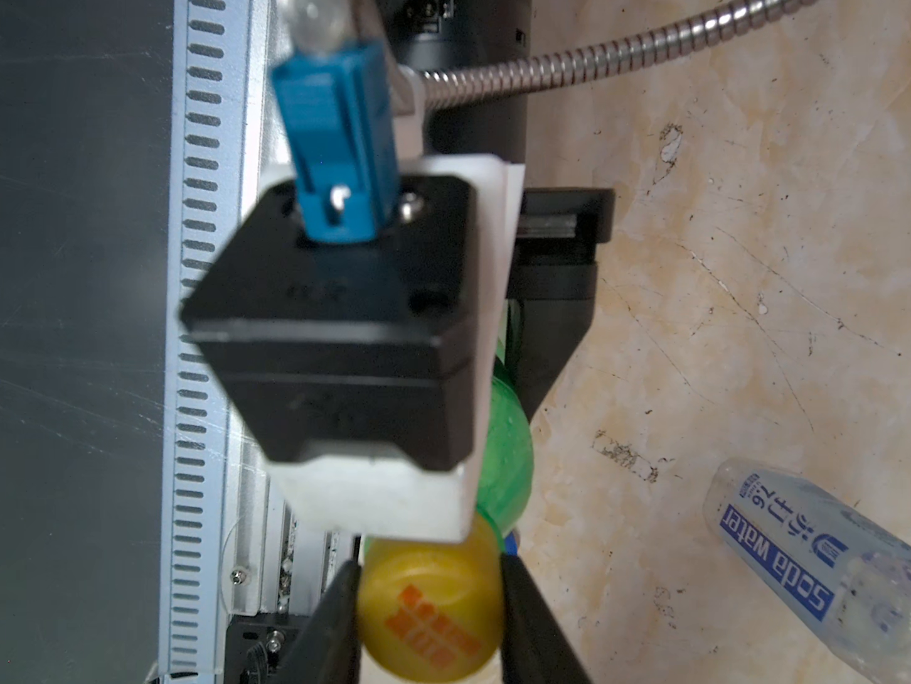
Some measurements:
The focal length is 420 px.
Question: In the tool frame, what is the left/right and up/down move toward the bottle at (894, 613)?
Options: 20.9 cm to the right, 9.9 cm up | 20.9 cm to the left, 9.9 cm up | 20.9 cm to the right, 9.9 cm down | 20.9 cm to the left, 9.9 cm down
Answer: 20.9 cm to the right, 9.9 cm down

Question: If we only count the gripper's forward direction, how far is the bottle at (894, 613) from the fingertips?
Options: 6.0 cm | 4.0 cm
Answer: 6.0 cm

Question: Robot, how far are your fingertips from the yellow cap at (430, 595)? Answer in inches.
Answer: 0.7 in

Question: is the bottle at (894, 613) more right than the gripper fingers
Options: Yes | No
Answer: Yes

